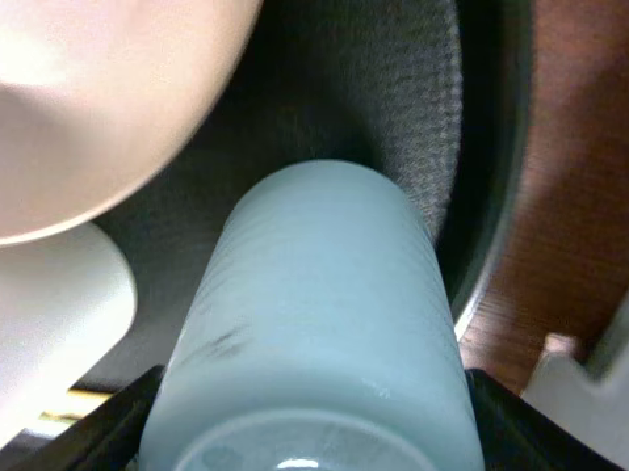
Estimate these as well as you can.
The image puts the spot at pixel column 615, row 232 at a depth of 16.6 cm.
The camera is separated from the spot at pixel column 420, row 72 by 14.5 cm.
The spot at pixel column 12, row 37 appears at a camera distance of 14.6 cm.
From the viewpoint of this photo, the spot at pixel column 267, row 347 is 6.6 cm away.
